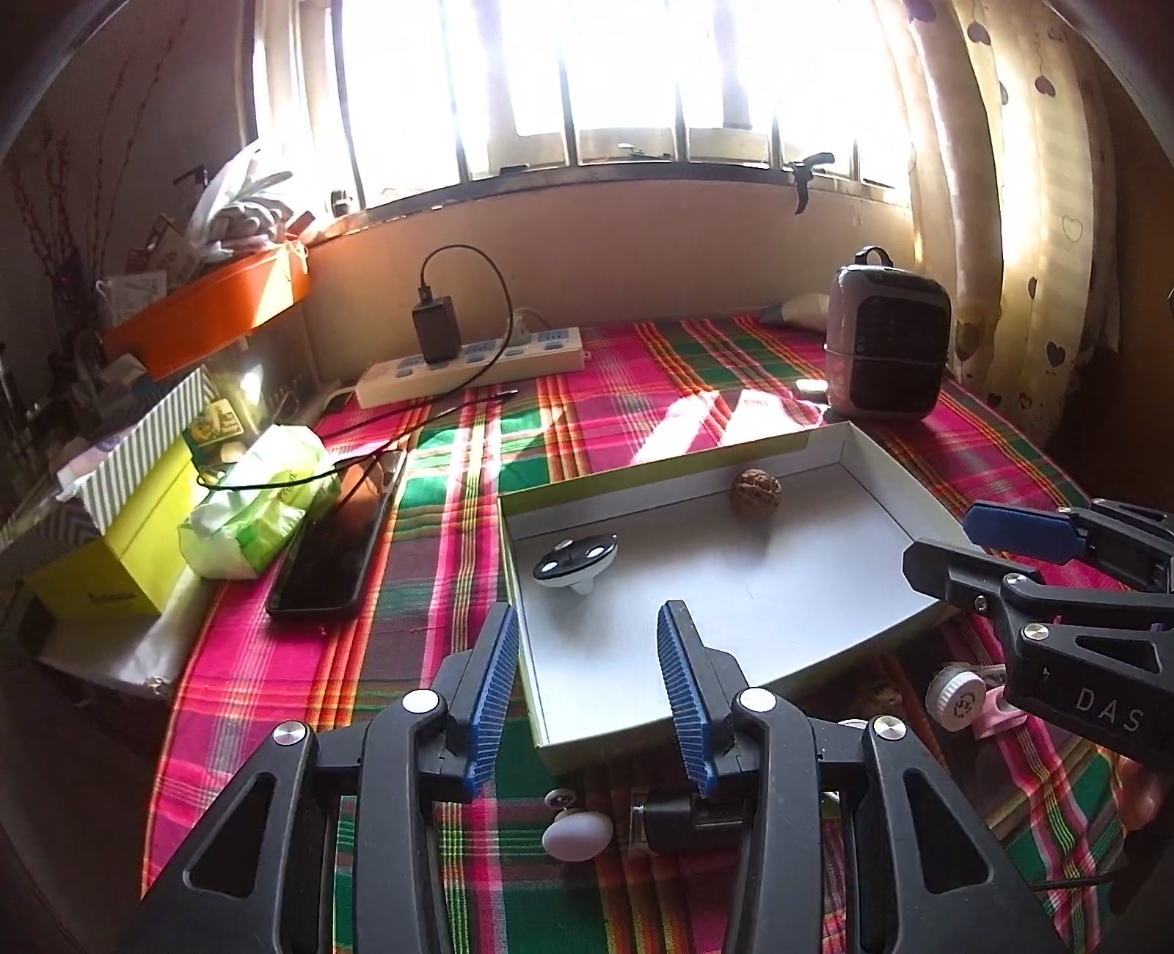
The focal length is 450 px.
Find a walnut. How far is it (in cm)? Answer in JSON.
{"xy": [756, 494], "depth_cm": 24.5}
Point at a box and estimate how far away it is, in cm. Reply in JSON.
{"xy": [805, 591], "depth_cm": 21.6}
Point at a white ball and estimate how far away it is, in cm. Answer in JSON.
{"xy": [577, 836], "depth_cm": 12.3}
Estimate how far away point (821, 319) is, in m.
0.479
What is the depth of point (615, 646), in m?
0.206
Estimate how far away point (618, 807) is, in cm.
14.7
